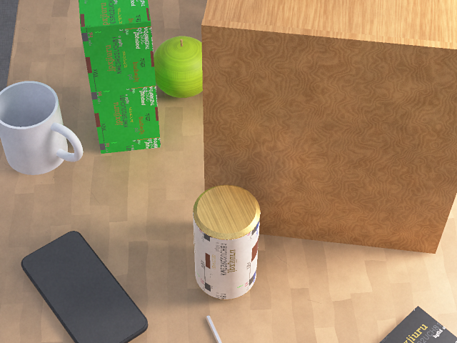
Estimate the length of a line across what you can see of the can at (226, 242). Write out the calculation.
Real size ≈ 6.3 cm
Endpoints: (194, 242), (258, 242)
Size in pixels = 258 - 194 = 64 px
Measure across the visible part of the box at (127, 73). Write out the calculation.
Real size ≈ 7.2 cm
Endpoints: (88, 77), (154, 71)
Size in pixels = sqrt((154 - 88)^2 + (77 - 71)^2) = 66 px
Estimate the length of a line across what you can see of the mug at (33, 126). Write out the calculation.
Real size ≈ 10.9 cm
Endpoints: (17, 83), (51, 170)
Size in pixels = sqrt((51 - 17)^2 + (170 - 83)^2) = 93 px
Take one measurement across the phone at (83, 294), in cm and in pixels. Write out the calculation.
Real size ≈ 7.3 cm
Endpoints: (55, 315), (112, 274)
Size in pixels = sqrt((112 - 55)^2 + (315 - 274)^2) = 70 px
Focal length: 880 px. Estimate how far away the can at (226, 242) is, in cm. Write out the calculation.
Depth = focal length * real size / size in pixels = 880 * 6.3 / 64 = 86.6 cm
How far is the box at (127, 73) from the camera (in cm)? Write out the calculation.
Depth = focal length * real size / size in pixels = 880 * 7.2 / 66 = 96.0 cm
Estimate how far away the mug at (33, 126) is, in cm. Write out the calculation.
Depth = focal length * real size / size in pixels = 880 * 10.9 / 93 = 103.1 cm
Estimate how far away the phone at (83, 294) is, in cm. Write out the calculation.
Depth = focal length * real size / size in pixels = 880 * 7.3 / 70 = 91.8 cm
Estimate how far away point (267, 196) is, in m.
0.930
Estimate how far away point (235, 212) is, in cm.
85.4
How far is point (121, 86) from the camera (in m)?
0.972
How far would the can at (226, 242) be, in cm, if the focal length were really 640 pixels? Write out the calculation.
Depth = focal length * real size / size in pixels = 640 * 6.3 / 64 = 63.0 cm
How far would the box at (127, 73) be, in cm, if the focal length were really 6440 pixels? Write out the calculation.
Depth = focal length * real size / size in pixels = 6440 * 7.2 / 66 = 702.5 cm
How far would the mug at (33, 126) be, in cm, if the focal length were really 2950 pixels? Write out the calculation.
Depth = focal length * real size / size in pixels = 2950 * 10.9 / 93 = 345.8 cm
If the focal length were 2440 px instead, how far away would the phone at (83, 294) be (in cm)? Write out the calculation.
Depth = focal length * real size / size in pixels = 2440 * 7.3 / 70 = 254.5 cm
